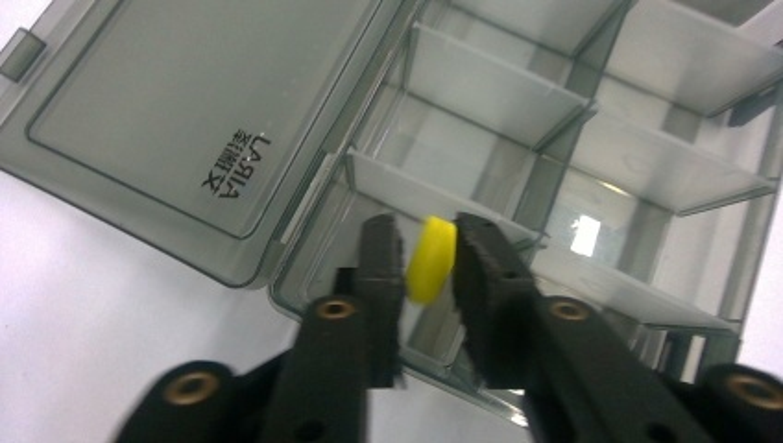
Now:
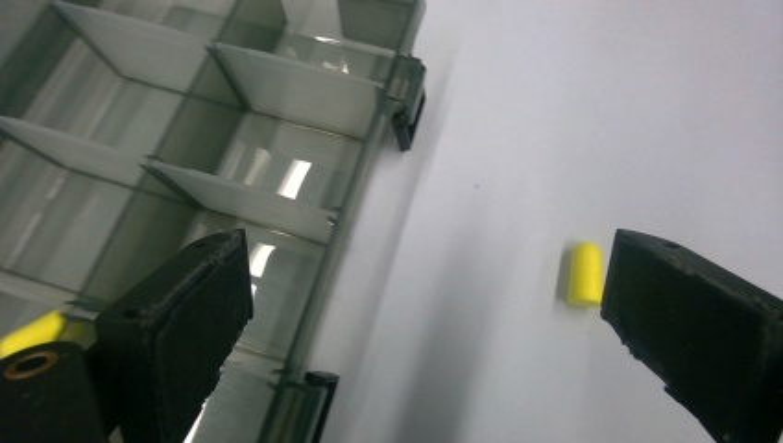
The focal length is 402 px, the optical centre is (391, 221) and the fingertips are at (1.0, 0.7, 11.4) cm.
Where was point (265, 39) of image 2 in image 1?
out of view
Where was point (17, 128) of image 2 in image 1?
[446, 44]
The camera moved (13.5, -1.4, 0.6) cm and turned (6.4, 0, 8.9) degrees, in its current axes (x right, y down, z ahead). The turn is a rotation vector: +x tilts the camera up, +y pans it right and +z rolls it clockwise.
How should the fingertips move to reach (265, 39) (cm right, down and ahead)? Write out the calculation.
Match in image 1: out of view, so can't triangulate
Depth by eye ≈ 17.6 cm
Right of the camera = (x - centre x) · depth / focal length = (265 - 391) · 17.6 / 402 = -5.5 cm
Down from the camera = (y - centre y) · depth / focal length = (39 - 221) · 17.6 / 402 = -8.0 cm
Offset = (right, down, depth) - fingertips = (-5.5, -8.0, 17.6) - (1.0, 0.7, 11.4) = (-6.5, -8.7, 6.2) cm
Would the fingertips close on that exact spot? no
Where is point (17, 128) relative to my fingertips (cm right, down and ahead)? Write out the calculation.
Match in image 1: (446, 44)
Lens distortion: small
Without the rotation = (446, 44) rotated by (-6.4, 0, -8.9) degrees = (420, 89)
Parallax in x = 420 - 17 = 403 px
Pixels from centre = 420 - 391 = 29 px
Depth = (focal length · move right - pixels from centre · move ahead) / parallax = (402 · 13.5 - 29 · 0.6) / 403 = (5427 - 17.4) / 403 = 5409.6 / 403 = 13.4 cm
Right of the camera = (x - centre x) · depth / focal length = (17 - 391) · 13.4 / 402 = -12.5 cm
Down from the camera = (y - centre y) · depth / focal length = (128 - 221) · 13.4 / 402 = -3.1 cm
Offset = (right, down, depth) - fingertips = (-12.5, -3.1, 13.4) - (1.0, 0.7, 11.4) = (-13.5, -3.8, 2.0) cm
Would the fingertips close on that exact spot? no
